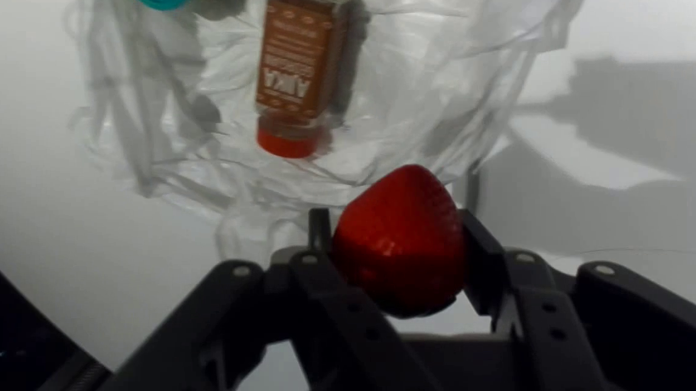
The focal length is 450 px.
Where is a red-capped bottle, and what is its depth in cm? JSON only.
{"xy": [301, 54], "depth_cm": 26.0}
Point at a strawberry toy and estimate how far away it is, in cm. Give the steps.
Position in the image: (402, 242)
Opposite edges: (363, 193), (450, 302)
Apparent size = sqrt((450 - 363)**2 + (302 - 193)**2) = 139 px
Actual size ~ 4.4 cm
Depth = focal length * actual size / apparent size = 450 * 4.4 / 139 = 14.2 cm
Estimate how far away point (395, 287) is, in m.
0.129
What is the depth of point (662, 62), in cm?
23.5
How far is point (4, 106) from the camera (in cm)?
46.2
